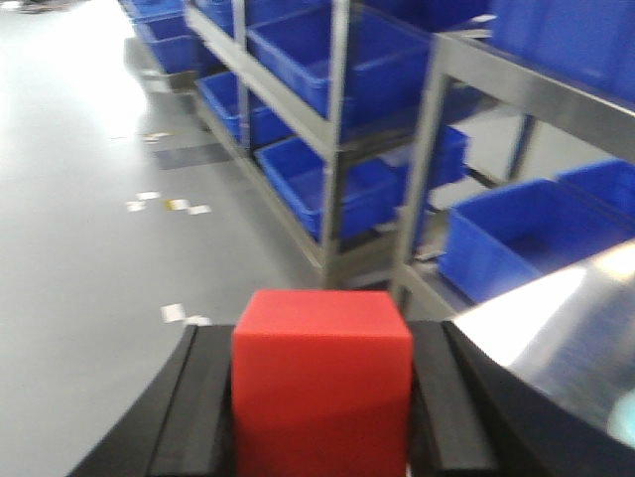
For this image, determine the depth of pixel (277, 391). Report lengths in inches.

4

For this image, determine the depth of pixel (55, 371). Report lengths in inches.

53

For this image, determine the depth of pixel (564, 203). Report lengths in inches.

44

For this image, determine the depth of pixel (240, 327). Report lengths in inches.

4

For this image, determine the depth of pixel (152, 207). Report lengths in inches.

77

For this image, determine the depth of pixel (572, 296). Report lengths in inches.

19

